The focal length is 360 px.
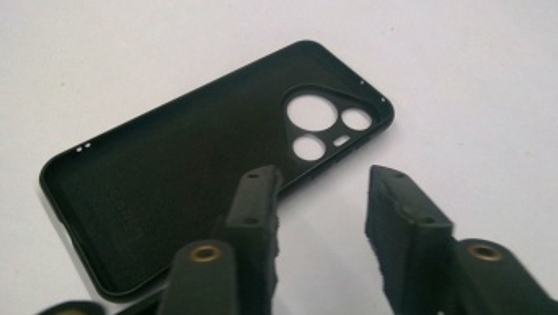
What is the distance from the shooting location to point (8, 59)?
0.684ft

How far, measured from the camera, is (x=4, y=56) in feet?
0.688

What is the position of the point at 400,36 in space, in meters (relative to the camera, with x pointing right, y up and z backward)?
(0.086, 0.085, -0.251)

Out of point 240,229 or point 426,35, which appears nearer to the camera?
point 240,229

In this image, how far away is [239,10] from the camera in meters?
0.252

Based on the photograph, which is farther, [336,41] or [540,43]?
[540,43]

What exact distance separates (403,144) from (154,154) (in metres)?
0.133

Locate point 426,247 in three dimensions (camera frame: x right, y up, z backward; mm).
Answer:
(31, -19, -72)

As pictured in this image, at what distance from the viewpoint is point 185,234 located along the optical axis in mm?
157

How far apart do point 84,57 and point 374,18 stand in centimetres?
19.5

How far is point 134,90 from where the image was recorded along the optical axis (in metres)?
0.203

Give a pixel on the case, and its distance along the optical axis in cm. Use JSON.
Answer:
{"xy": [208, 165], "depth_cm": 17.7}

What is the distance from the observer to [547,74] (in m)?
0.242

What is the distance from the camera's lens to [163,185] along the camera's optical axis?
16.9 centimetres

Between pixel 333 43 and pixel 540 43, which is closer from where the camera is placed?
pixel 333 43

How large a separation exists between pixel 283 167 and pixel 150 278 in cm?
7.9

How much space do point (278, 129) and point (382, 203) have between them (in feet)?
0.357

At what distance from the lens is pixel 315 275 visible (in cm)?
15.3
